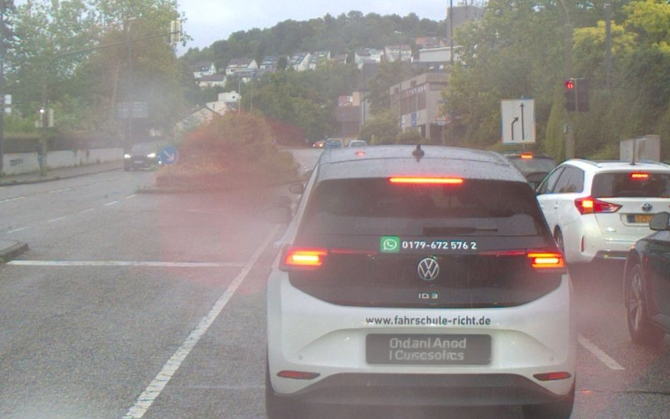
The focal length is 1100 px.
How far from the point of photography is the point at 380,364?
226 inches

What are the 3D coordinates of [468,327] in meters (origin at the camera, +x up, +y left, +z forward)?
(-0.58, -0.69, 5.73)

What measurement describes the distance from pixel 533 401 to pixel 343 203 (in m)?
1.42

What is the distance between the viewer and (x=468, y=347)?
5749 mm

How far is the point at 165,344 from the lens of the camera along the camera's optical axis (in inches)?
349

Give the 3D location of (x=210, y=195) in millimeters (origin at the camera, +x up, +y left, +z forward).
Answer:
(408, 3771, 33507)

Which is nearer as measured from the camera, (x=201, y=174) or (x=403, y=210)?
(x=403, y=210)

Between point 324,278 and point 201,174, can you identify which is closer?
point 324,278

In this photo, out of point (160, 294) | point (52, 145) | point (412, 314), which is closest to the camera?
point (412, 314)

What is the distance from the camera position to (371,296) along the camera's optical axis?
5.76 m

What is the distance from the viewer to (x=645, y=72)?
2930 cm

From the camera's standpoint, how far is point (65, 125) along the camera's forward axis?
65632 millimetres

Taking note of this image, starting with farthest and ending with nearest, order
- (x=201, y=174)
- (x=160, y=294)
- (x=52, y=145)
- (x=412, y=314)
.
(x=52, y=145)
(x=201, y=174)
(x=160, y=294)
(x=412, y=314)

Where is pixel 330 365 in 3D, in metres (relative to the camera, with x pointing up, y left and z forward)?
(-0.77, 0.02, 5.78)

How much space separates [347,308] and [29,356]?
3.57 meters

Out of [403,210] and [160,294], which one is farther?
[160,294]

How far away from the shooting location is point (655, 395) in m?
7.14

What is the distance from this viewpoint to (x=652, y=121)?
28552mm

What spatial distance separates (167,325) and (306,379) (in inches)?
168

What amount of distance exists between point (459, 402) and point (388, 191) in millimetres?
1107

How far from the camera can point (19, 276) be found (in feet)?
44.1

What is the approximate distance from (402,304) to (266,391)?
839mm

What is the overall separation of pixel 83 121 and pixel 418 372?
68.7m
